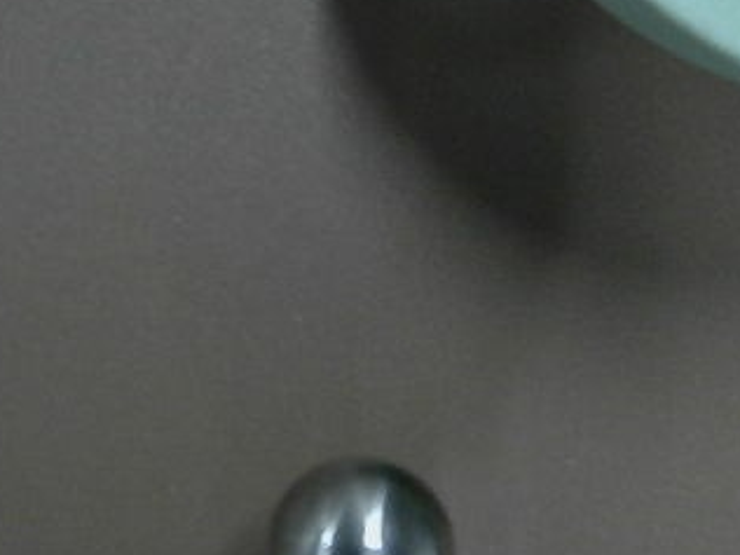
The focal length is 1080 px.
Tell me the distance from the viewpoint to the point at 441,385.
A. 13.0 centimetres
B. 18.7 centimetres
B. 18.7 centimetres
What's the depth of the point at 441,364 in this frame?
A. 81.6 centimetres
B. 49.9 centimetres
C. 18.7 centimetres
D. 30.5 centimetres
C. 18.7 centimetres
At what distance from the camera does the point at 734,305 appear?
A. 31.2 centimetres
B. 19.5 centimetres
B. 19.5 centimetres
